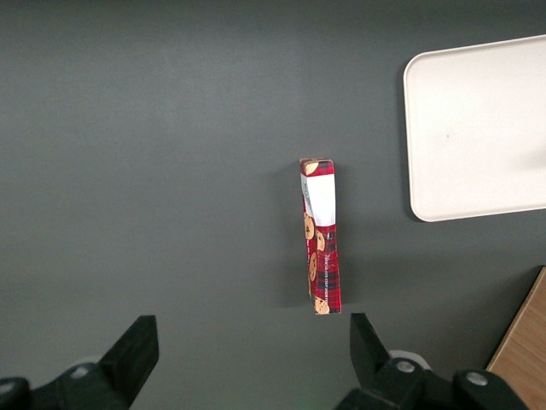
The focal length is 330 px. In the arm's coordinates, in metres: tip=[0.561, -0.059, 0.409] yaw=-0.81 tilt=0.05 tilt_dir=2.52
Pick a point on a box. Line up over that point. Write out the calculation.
Box: at (316, 170)
Going straight down, the gripper lands at: (278, 198)
Error right in the picture ≈ 0.056 m
Error up in the picture ≈ 0.052 m
Picture right, in the arm's axes = (cos(yaw), sin(yaw)) = (cos(-0.81), sin(-0.81)) = (0.689, -0.724)
Picture up, in the arm's axes = (-sin(yaw), cos(yaw)) = (0.724, 0.689)
Move = error right · picture right + error up · picture up = 0.056 · (0.689, -0.724) + 0.052 · (0.724, 0.689) = (0.076, -0.005) m
Goal = tip + move = (0.561, -0.059) + (0.076, -0.005) = (0.637, -0.064) m
Length of the move = √(0.076² + (-0.005)²) = 0.076 m
Lined up before moving (within 0.02 m)? 0.076 ≥ 0.02, so no
